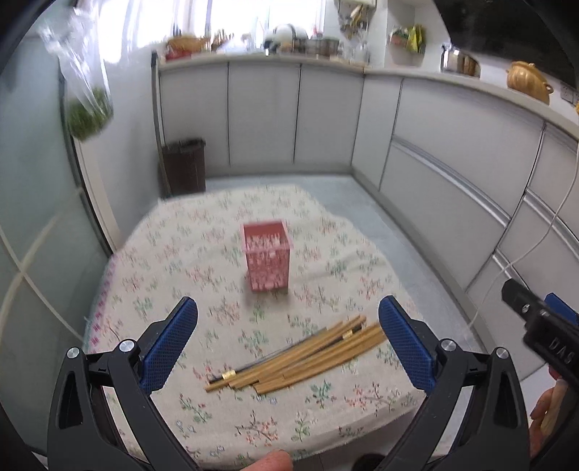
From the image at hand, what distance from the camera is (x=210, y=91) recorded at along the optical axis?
0.987 metres

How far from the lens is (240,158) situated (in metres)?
1.295

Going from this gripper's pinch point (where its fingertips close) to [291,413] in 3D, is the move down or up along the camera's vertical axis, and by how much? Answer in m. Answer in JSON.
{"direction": "down", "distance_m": 0.198}

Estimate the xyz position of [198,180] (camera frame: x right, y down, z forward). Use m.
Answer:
(-0.491, -0.308, 1.113)

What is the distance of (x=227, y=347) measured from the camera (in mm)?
302

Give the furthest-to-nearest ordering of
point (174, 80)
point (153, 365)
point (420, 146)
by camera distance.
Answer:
point (174, 80)
point (420, 146)
point (153, 365)

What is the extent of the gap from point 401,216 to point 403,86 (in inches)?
25.74

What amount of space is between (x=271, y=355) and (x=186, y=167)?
39.71 inches

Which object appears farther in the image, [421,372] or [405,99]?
[405,99]

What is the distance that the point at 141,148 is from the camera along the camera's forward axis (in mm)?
804

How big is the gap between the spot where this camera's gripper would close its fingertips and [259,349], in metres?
0.226

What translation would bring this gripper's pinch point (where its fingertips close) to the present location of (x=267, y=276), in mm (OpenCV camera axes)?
(-38, 32, 243)

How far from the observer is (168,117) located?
1017 mm

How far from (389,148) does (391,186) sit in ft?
0.659

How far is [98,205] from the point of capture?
1.277ft

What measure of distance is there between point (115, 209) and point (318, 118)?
117.7cm

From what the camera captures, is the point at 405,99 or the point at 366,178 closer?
the point at 405,99

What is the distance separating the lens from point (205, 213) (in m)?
0.562

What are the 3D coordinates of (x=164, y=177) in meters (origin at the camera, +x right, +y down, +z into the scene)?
(-0.559, -0.266, 0.864)

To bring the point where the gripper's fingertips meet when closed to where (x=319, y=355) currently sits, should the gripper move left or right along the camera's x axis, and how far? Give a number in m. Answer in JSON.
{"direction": "right", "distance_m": 0.045}

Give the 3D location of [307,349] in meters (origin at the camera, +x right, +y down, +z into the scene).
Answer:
(0.028, 0.170, 0.308)

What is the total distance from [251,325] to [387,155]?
1.070 meters

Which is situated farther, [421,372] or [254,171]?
[254,171]

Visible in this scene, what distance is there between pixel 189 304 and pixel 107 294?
40.9 centimetres

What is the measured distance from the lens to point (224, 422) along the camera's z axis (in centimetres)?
20.8

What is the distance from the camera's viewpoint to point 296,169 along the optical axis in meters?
1.423

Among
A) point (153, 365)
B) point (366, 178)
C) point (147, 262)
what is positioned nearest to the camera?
point (153, 365)
